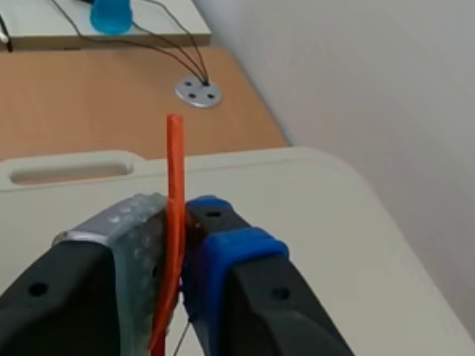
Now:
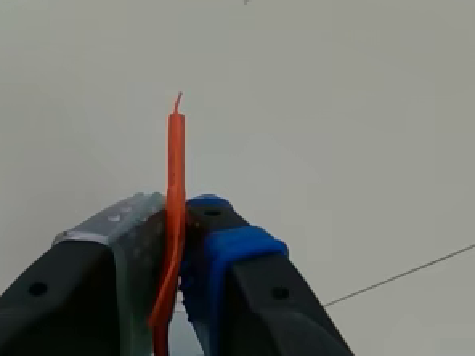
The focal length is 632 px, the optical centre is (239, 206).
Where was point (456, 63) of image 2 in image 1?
[327, 289]
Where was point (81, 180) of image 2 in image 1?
out of view
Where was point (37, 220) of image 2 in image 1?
out of view
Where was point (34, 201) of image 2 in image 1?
out of view
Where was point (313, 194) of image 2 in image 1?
out of view
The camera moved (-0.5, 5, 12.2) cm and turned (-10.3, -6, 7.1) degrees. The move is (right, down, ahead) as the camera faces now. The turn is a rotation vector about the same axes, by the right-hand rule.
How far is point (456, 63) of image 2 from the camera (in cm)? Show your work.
In image 1: (327, 289)
Lens distortion: small
Without the rotation = (327, 289) rotated by (10.3, 6, -7.1) degrees = (398, 160)
Shift in y = 160 - 63 = 97 px
Pixels from centre = 160 - 206 = -46 px
Depth = (focal length × move down - pixels from centre × move ahead) / shift = (632 × 5 - (-46) × 12.2) / 97 = (3160 - (-561.2)) / 97 = 3721.2 / 97 = 38.4 cm
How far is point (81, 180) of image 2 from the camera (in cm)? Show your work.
In image 1: out of view, so can't triangulate
Depth by eye ≈ 30.8 cm
